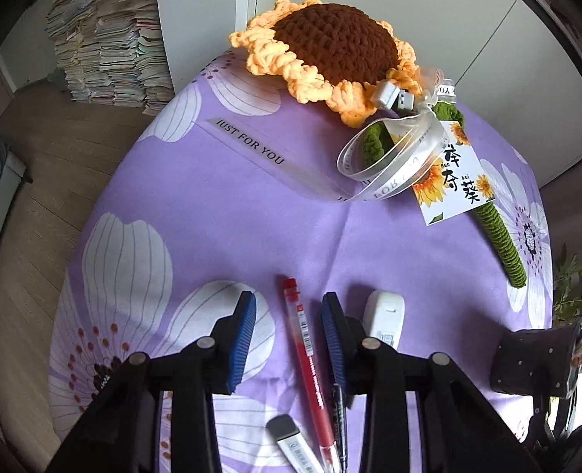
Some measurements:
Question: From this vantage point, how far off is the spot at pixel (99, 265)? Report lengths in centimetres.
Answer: It's roughly 12.3 cm from the lens.

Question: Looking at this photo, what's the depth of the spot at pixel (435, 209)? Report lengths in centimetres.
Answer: It's 15.1 cm away.

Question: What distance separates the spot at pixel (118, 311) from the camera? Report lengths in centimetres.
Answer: I'd say 11.8 cm.

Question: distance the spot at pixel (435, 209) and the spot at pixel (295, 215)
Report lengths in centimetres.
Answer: Best guess: 10.5 cm.

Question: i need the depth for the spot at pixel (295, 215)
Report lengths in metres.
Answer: Around 0.157 m.

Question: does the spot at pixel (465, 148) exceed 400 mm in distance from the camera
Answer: No

